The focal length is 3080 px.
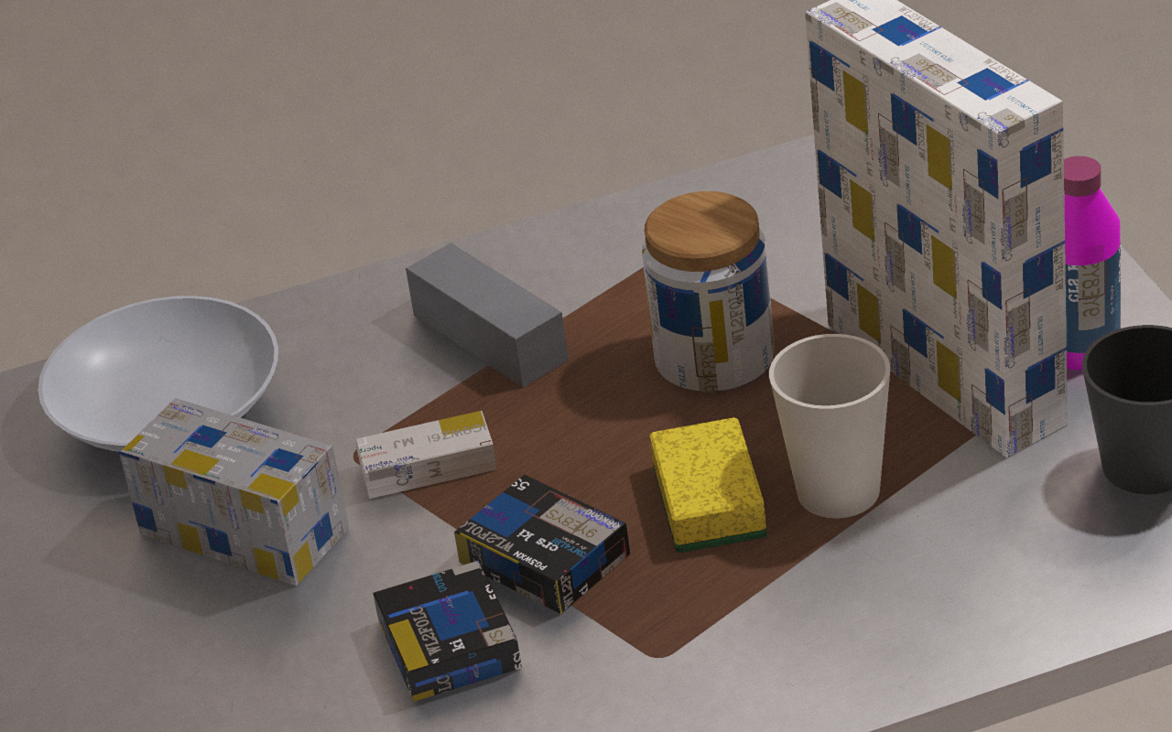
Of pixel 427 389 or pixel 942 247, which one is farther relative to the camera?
pixel 427 389

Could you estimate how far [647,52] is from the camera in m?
3.99

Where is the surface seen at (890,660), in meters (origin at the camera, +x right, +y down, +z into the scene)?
(0.193, 0.186, 1.953)

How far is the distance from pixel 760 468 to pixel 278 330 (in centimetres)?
40.7

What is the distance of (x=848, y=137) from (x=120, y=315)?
0.57 meters

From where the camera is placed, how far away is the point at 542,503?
2.06 metres

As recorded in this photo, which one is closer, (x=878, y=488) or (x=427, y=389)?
(x=878, y=488)

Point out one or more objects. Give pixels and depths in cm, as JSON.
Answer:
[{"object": "sponge", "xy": [708, 485], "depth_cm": 205.8}]

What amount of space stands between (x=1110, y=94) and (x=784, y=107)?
0.40m

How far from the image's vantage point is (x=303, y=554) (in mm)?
2067

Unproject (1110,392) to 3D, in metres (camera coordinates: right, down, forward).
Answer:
(0.352, 0.018, 2.069)

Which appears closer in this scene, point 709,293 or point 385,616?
point 385,616

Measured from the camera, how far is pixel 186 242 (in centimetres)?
376.0

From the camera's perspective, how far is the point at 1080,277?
2.11m

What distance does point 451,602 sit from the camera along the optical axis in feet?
6.56

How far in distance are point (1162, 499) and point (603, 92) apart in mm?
1964

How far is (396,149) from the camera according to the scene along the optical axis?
3.87 m

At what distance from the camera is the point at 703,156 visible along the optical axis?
3.79 m
